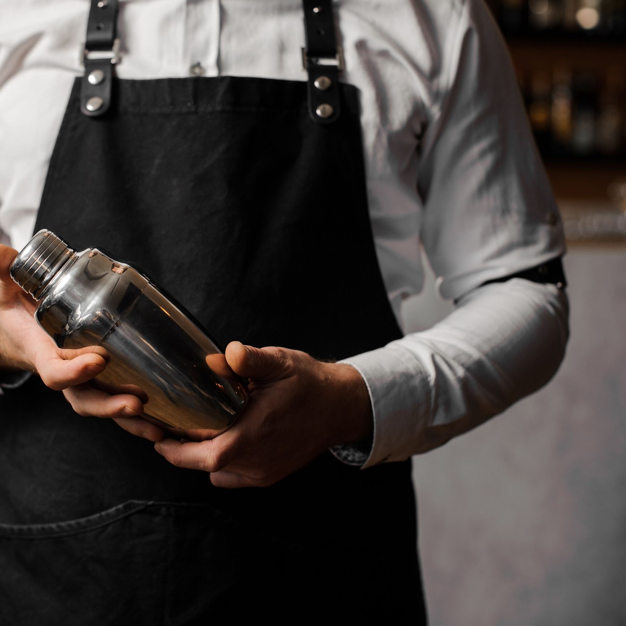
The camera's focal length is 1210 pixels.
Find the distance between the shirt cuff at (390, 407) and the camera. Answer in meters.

1.011 m.

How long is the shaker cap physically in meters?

My estimate is 0.046 m.

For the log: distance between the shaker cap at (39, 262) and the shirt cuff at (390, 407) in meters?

I get 0.325 m.

